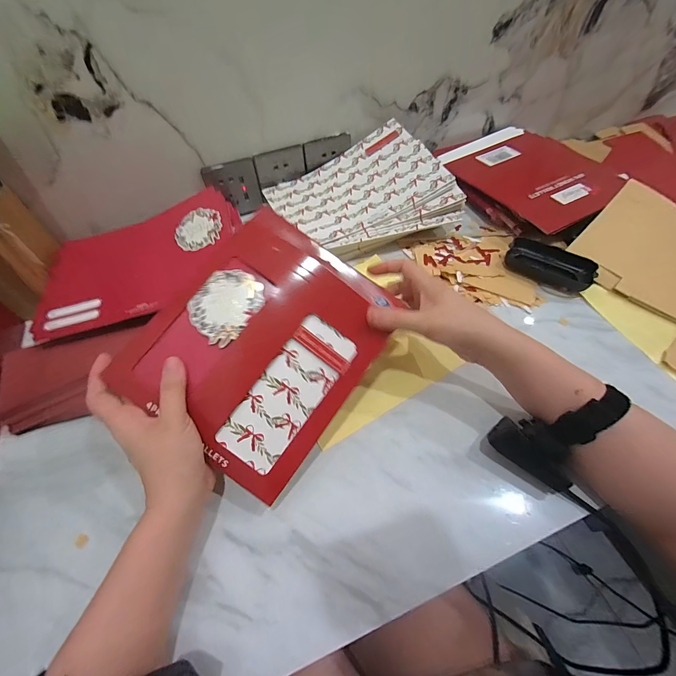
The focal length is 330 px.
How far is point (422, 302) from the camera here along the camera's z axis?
1.105 feet

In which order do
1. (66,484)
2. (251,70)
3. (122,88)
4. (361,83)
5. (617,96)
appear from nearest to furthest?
(66,484) → (122,88) → (251,70) → (361,83) → (617,96)

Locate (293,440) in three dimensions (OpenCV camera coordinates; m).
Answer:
(-0.042, 0.094, 0.306)

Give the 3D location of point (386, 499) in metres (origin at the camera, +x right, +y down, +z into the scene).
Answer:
(0.047, 0.156, 0.323)

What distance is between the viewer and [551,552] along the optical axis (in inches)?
31.28

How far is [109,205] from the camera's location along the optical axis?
50.2cm

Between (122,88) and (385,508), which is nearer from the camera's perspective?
(385,508)

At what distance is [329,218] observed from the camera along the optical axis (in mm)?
507

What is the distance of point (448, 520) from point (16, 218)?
0.67 metres

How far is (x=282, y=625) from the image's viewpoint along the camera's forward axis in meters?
0.28

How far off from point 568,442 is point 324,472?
0.22 m

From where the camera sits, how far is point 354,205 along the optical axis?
516mm

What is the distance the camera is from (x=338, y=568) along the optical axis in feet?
0.96

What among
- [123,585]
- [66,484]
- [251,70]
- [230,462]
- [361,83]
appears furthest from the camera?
[361,83]

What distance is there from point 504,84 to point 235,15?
18.87 inches

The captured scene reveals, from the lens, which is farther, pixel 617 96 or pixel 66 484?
pixel 617 96

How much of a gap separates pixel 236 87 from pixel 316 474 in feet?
1.72

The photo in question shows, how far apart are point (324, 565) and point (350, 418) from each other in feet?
0.45

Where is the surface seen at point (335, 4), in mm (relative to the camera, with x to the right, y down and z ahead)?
(-3, -455, 445)

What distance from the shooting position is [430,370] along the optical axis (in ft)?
1.31

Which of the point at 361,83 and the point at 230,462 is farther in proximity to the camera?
the point at 361,83

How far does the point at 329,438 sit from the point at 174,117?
48.2 cm

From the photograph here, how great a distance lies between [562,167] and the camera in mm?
684
